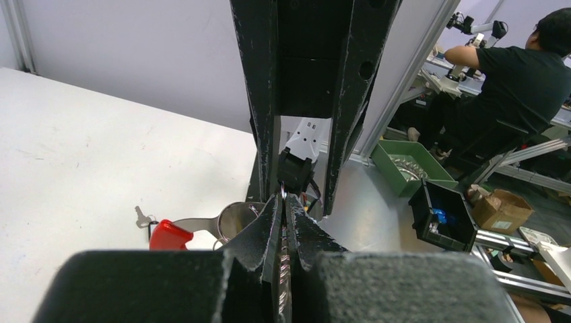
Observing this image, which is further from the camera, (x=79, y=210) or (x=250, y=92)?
(x=79, y=210)

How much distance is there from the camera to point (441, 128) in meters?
2.282

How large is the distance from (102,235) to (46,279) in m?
0.092

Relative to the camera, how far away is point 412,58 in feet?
2.488

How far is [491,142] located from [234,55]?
1580 mm

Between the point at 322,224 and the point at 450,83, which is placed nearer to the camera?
the point at 322,224

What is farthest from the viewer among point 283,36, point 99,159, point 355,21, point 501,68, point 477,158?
point 477,158

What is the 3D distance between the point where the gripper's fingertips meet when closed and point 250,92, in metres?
0.064

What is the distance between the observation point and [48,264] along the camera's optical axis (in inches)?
16.94

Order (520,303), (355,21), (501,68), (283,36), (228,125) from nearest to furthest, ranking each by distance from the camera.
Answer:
(355,21) → (283,36) → (520,303) → (228,125) → (501,68)

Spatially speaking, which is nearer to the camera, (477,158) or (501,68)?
(501,68)

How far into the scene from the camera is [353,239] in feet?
2.138

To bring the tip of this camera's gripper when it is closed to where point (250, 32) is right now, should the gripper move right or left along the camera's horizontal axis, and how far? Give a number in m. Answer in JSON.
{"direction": "left", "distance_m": 0.019}

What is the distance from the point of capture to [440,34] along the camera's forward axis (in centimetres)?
72.0

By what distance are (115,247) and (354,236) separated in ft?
1.548

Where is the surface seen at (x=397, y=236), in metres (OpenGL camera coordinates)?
(0.261, -0.174, -0.700)

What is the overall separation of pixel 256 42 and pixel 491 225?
2668 mm

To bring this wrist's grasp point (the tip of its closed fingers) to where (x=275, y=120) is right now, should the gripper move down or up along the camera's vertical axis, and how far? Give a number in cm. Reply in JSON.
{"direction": "up", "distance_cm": 4.4}

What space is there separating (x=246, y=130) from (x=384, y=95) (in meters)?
0.419

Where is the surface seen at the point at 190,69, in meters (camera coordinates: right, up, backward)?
(-0.270, 0.260, -0.800)

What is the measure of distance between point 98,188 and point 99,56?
427 mm

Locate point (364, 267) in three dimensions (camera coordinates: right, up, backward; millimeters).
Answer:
(8, -12, -33)

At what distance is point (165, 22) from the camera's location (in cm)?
73.0

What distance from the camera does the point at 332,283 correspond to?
0.104ft

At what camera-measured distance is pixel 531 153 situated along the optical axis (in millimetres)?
2532

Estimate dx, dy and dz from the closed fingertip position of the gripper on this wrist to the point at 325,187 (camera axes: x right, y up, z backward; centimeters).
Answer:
(2.2, 0.5, -1.9)

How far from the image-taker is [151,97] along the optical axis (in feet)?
2.783
